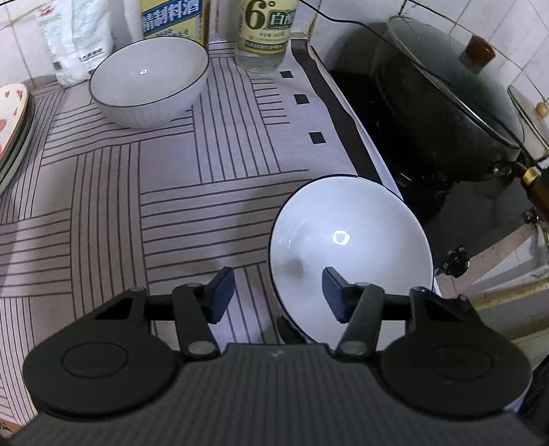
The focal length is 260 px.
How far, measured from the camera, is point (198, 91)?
7.94 inches

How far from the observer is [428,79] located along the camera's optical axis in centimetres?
19.8

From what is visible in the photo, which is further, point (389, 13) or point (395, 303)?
point (389, 13)

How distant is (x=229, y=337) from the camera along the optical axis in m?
0.173

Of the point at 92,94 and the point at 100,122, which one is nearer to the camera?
the point at 92,94

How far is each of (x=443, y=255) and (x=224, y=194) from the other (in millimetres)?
309

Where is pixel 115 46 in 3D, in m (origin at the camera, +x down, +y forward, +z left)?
(-0.228, 0.233, 0.210)

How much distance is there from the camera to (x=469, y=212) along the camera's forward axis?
35.6 cm

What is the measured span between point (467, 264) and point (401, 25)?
0.350 m

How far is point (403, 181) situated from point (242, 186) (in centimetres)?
22.7

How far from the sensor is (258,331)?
179 mm

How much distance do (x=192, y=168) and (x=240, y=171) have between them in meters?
0.044

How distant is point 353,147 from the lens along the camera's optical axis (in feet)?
0.874

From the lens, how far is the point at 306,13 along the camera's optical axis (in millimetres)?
292

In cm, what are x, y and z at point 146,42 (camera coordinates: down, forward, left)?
(-19.3, 20.5, 13.9)

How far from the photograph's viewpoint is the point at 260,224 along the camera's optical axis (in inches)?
8.41

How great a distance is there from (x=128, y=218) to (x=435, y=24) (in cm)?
58.5

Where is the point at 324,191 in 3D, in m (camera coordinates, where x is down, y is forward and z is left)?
(-0.021, 0.174, -0.034)

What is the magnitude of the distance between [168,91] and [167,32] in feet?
0.233

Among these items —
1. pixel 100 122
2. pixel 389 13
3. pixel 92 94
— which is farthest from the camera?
pixel 389 13

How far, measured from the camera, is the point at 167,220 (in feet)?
0.656

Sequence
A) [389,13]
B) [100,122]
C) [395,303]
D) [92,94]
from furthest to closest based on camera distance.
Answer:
[389,13], [100,122], [92,94], [395,303]

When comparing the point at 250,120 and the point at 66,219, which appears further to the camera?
the point at 250,120
